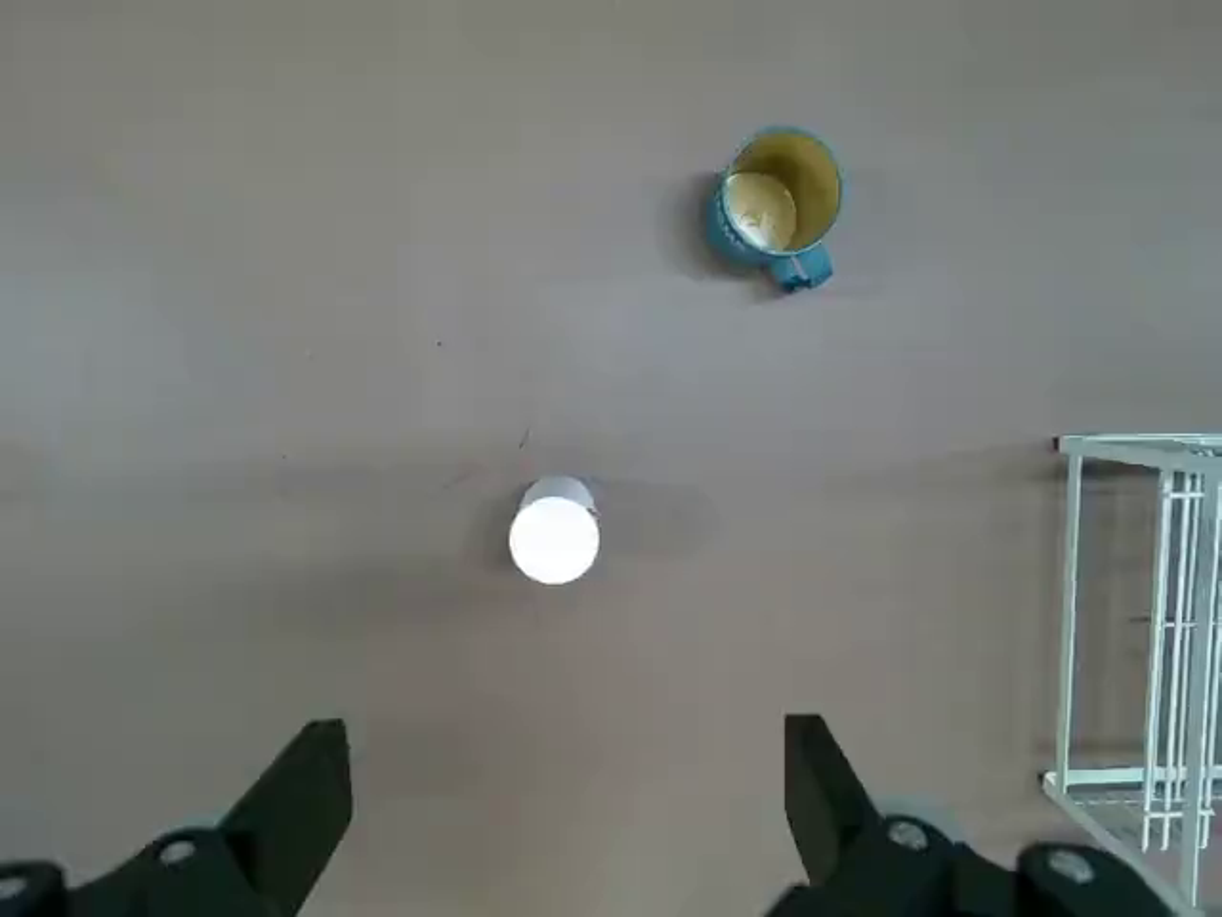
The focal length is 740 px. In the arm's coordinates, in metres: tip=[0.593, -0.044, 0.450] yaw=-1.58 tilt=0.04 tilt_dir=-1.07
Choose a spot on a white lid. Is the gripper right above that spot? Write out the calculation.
White lid: pixel (554, 533)
Where the gripper would land: (583, 479)
Error right in the image ~ -0.019 m
Error up in the image ~ -0.022 m
Image right, in the arm's axes = (cos(yaw), sin(yaw)) = (cos(-1.58), sin(-1.58)) = (-0.009, -1.000)
Image up, in the arm's axes = (-sin(yaw), cos(yaw)) = (1.000, -0.009)
Move = error right * image right + error up * image up = -0.019 * (-0.009, -1.000) + (-0.022) * (1.000, -0.009) = (-0.022, 0.019) m
Goal = tip + move = (0.593, -0.044) + (-0.022, 0.019) = (0.571, -0.025) m
Distance to move = sqrt((-0.022)**2 + 0.019**2) = 0.029 m
Lined up (within 0.02 m)? 0.029 >= 0.02, so no
